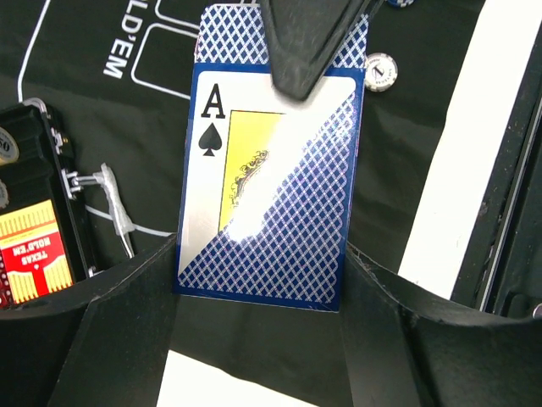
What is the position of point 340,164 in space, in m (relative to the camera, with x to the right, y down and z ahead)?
(0.027, -0.016, 0.126)

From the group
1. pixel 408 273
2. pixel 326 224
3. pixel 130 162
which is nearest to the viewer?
pixel 326 224

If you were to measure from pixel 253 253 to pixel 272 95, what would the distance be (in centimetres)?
6.2

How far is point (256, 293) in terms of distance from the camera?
12.7cm

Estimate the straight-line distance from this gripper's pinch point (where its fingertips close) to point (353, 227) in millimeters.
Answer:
219

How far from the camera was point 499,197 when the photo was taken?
34.5cm

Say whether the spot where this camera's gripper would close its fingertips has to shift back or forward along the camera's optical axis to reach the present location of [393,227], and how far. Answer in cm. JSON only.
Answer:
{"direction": "forward", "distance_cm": 19.6}

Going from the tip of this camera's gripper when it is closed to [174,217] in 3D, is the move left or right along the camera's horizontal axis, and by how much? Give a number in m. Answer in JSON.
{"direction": "left", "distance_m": 0.096}

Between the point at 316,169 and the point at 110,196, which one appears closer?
the point at 316,169

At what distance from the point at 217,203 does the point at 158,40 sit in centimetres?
32.1

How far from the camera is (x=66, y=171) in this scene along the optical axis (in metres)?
0.34

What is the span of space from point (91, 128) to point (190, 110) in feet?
0.96

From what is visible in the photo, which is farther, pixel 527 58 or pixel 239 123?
pixel 527 58

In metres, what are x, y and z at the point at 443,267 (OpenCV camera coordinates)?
(0.179, 0.062, 0.341)

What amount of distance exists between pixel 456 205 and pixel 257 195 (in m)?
0.29

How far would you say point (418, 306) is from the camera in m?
0.08

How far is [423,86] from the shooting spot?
35.2cm

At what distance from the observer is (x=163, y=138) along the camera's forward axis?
364 mm

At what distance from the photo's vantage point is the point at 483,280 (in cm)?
34.3

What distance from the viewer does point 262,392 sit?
13.45 inches

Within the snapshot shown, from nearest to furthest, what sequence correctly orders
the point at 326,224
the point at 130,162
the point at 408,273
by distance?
the point at 326,224, the point at 408,273, the point at 130,162

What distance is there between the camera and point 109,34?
0.38 m

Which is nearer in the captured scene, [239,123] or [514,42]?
[239,123]

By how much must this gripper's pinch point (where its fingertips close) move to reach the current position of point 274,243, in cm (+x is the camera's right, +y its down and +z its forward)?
(0.7, -0.3, -2.2)

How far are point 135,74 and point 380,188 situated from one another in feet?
0.97

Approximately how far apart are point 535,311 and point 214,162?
365mm

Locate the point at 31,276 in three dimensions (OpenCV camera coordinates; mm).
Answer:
(-241, 70, 333)
